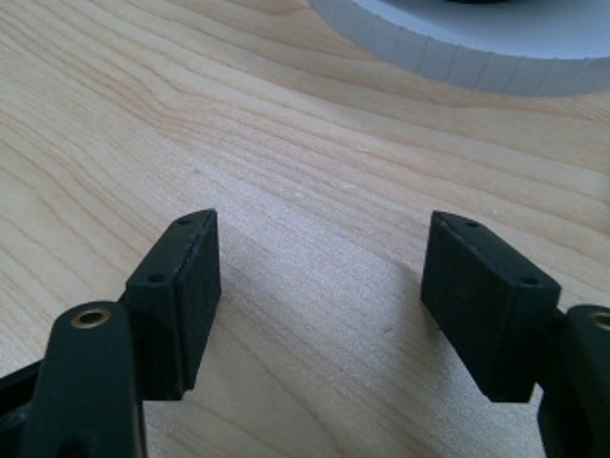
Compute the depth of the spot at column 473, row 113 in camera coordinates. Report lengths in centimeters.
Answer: About 14.1 cm.
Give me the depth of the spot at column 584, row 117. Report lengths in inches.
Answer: About 5.6 in.
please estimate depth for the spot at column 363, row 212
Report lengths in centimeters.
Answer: About 12.0 cm.
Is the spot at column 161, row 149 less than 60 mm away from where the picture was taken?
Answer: No.
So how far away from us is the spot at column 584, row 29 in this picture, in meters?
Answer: About 0.143 m.
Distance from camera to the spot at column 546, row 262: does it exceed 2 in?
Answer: Yes.
